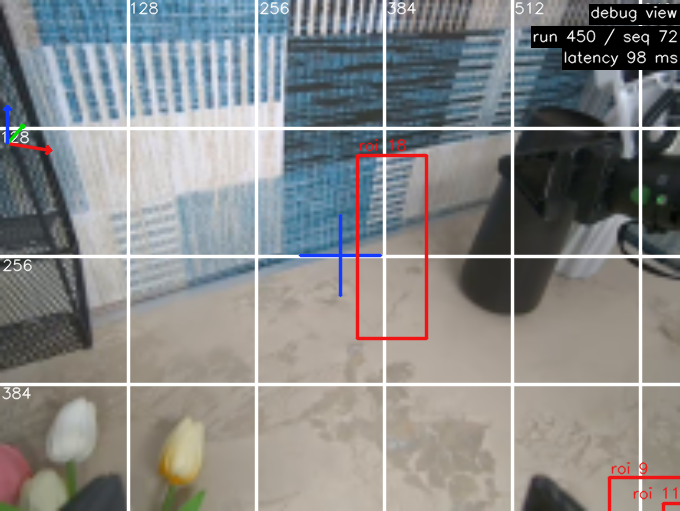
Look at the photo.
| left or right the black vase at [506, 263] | right |
